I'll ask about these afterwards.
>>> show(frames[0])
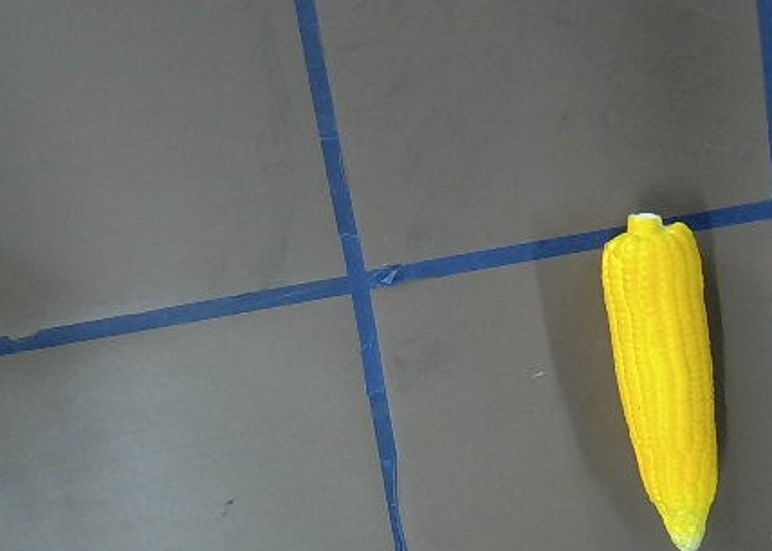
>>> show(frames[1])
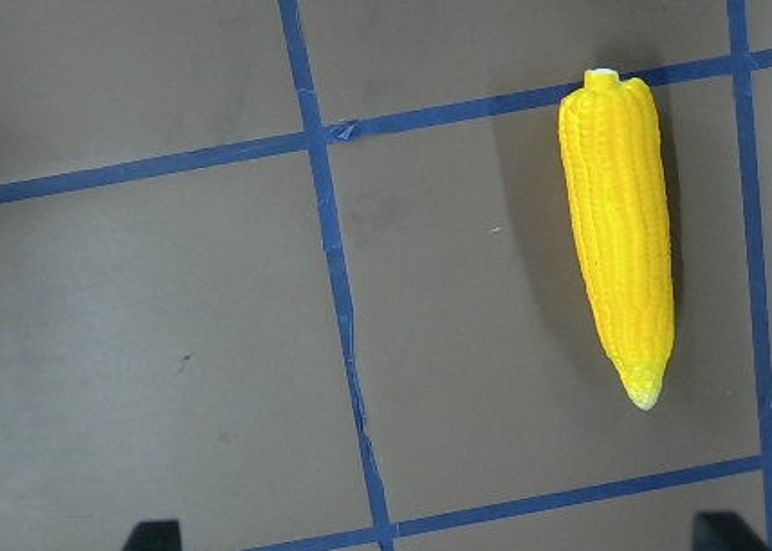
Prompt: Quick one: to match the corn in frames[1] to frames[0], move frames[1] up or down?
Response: Down

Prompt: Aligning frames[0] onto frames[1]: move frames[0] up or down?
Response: Up

